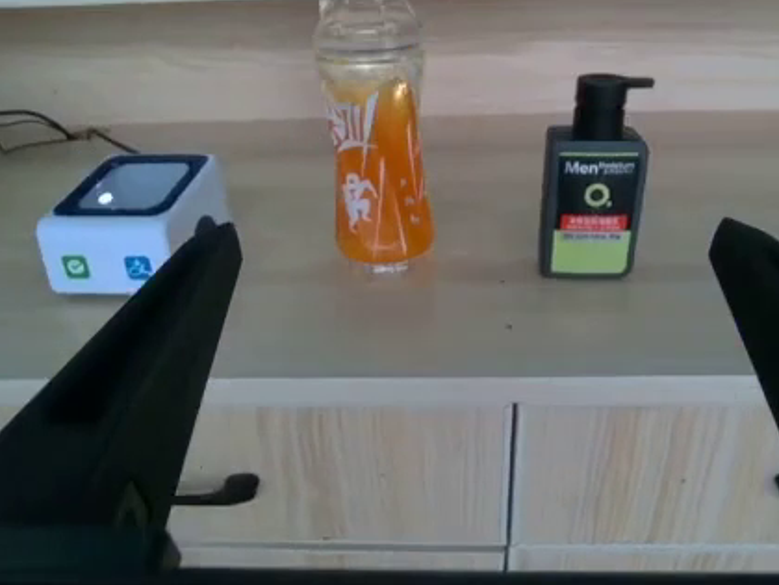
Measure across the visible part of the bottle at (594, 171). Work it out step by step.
Actual size ≈ 12.2 cm
Edges: (587, 277), (602, 75)
Apparent size = √((602 − 587)² + (277 − 75)²) = 203 px
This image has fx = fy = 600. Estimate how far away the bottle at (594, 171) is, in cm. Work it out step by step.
Distance from the camera = focal length × actual size ÷ apparent size = 600 × 12.2 ÷ 203 = 36.1 cm
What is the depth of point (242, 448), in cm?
33.1
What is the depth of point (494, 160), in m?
0.57
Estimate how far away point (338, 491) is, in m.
0.35
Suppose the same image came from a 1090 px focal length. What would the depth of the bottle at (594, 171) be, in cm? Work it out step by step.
Distance from the camera = focal length × actual size ÷ apparent size = 1090 × 12.2 ÷ 203 = 65.5 cm
